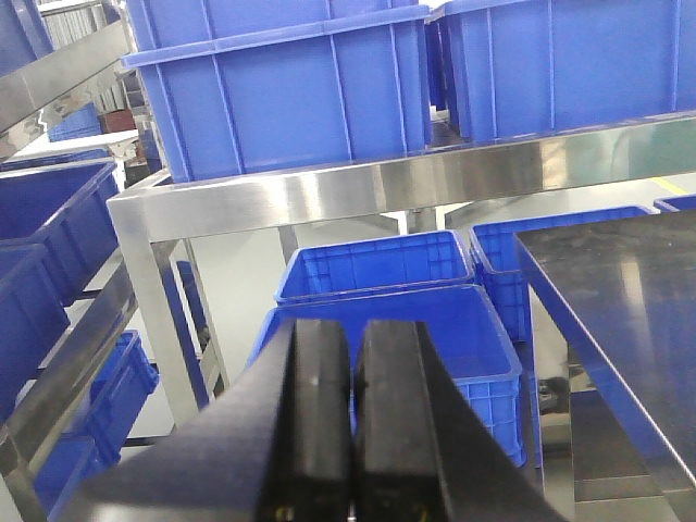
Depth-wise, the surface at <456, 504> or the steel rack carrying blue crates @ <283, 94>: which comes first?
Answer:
surface at <456, 504>
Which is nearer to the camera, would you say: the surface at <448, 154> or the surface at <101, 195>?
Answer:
surface at <448, 154>
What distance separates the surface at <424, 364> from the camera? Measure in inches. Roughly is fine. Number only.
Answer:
4
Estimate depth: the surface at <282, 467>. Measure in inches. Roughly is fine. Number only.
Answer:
3
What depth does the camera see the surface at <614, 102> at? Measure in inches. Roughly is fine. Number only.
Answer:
24
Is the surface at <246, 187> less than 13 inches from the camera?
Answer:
No.
